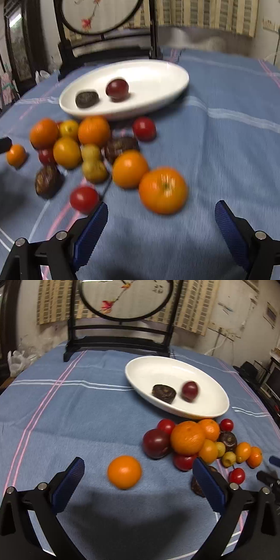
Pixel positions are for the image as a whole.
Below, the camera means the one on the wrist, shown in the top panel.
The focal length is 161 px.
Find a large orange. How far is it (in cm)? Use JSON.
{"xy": [163, 190], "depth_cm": 13.1}
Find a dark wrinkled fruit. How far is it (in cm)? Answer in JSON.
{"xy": [87, 99], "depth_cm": 25.0}
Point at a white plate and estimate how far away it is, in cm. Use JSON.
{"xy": [161, 82], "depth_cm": 31.5}
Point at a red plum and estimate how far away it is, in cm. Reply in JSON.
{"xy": [117, 88], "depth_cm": 25.0}
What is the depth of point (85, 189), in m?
0.14
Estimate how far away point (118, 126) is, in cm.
23.4
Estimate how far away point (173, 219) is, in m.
0.14
